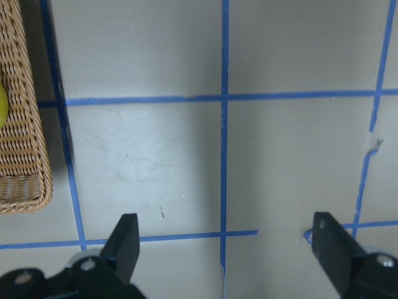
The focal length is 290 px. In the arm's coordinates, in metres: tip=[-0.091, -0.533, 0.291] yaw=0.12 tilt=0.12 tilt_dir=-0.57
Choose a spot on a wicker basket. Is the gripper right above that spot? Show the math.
Wicker basket: pixel (24, 125)
Where the gripper would land: (198, 121)
Error right in the picture: about -0.239 m
Error up in the picture: about 0.009 m
Picture right, in the arm's axes = (cos(yaw), sin(yaw)) = (cos(0.12), sin(0.12)) = (0.993, 0.120)
Picture up, in the arm's axes = (-sin(yaw), cos(yaw)) = (-0.120, 0.993)
Move = error right * picture right + error up * picture up = -0.239 * (0.993, 0.120) + 0.009 * (-0.120, 0.993) = (-0.238, -0.020) m
New position = tip + move = (-0.091, -0.533) + (-0.238, -0.020) = (-0.329, -0.553) m
Distance to move = sqrt((-0.238)^2 + (-0.020)^2) = 0.239 m
Lined up (within 0.02 m)? 0.239 >= 0.02, so no
